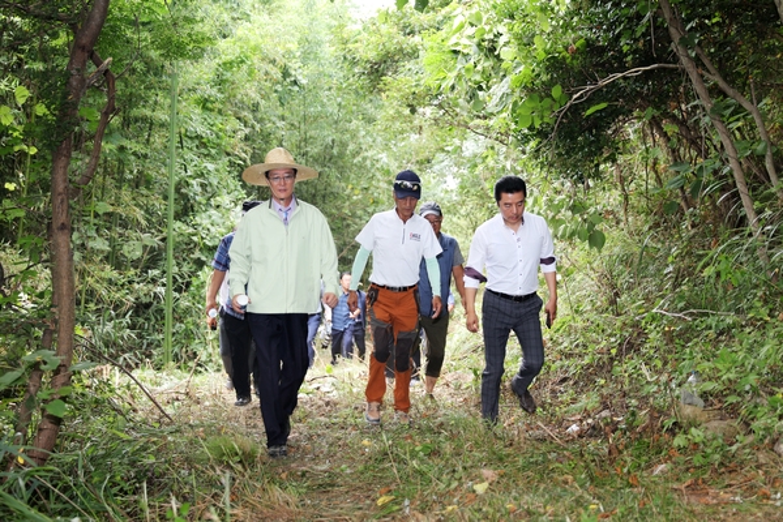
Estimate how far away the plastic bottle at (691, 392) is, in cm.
526.2
